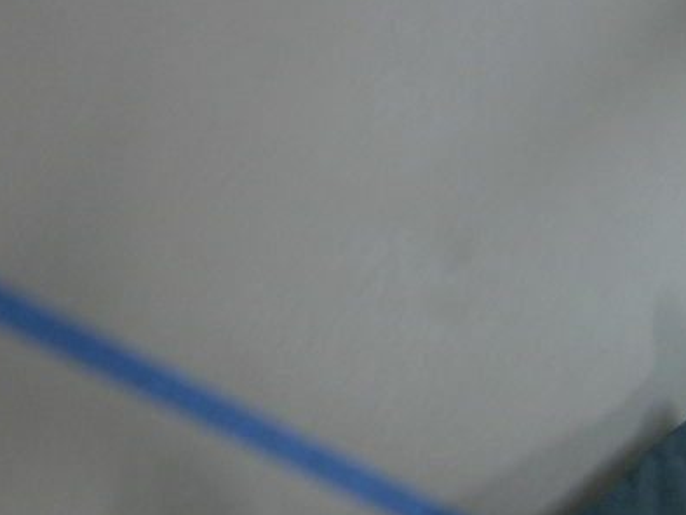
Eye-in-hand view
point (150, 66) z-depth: 219mm
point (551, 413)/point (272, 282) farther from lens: point (551, 413)
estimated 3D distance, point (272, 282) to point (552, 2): 161mm
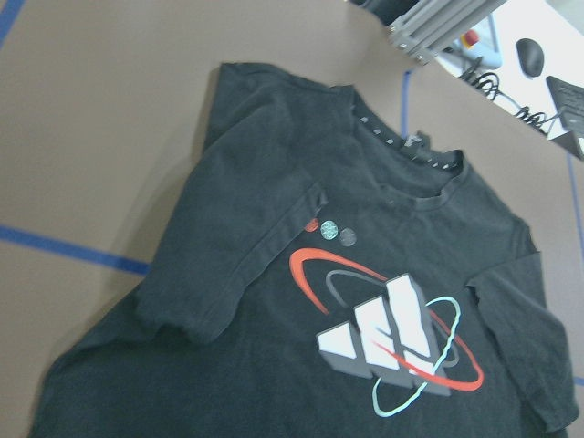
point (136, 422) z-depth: 278mm
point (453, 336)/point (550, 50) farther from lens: point (550, 50)
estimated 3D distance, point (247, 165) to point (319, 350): 171mm
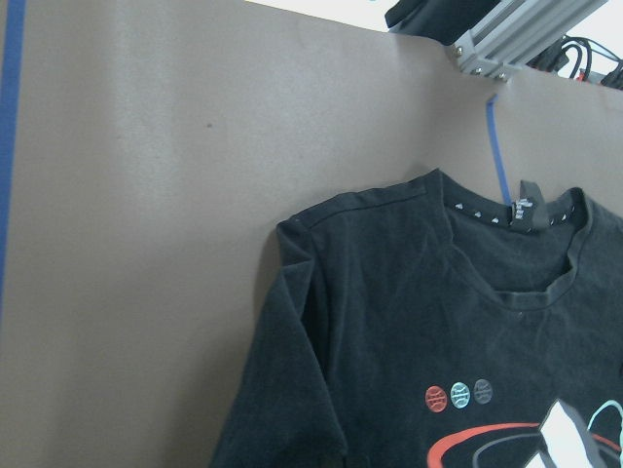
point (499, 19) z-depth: 398mm
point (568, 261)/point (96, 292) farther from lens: point (568, 261)
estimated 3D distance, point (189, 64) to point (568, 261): 378mm
